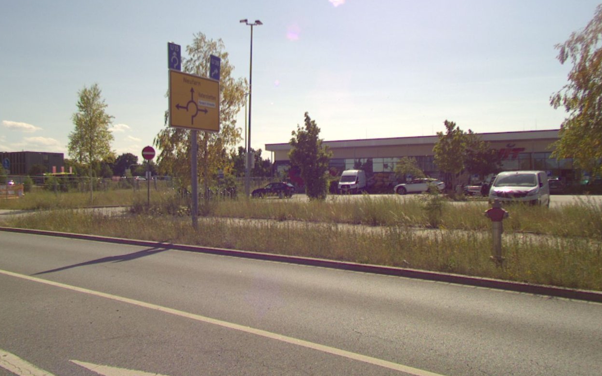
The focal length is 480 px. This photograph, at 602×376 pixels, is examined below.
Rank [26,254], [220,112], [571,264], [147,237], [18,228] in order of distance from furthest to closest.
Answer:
[18,228] → [220,112] → [147,237] → [26,254] → [571,264]

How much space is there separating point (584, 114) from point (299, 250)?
355 inches

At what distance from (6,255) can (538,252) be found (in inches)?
381

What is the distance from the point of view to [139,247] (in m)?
10.6

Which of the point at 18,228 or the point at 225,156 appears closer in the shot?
the point at 18,228

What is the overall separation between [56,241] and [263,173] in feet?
171

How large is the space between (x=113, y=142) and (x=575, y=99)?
21660mm

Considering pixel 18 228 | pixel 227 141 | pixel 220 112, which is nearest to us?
pixel 220 112

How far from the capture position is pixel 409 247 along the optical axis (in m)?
9.54

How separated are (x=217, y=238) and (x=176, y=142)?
10.6 metres

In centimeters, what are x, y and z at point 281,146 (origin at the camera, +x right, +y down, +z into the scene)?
(-280, -543, 6446)

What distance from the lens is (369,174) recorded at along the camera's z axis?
64.7 metres

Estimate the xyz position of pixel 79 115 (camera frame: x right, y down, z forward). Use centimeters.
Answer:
(-1253, -397, 2580)

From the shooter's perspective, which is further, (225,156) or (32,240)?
(225,156)

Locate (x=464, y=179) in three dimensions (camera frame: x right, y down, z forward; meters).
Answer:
(19.38, -1.04, 60.31)

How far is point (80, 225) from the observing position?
550 inches

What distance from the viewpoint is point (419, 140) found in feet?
190

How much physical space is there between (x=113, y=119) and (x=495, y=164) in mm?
46584

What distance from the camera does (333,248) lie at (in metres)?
9.69

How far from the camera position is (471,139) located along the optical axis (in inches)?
2191

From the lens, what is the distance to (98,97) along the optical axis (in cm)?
2599

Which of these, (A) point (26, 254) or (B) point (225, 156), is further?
(B) point (225, 156)

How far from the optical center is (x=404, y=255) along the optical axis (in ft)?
30.2
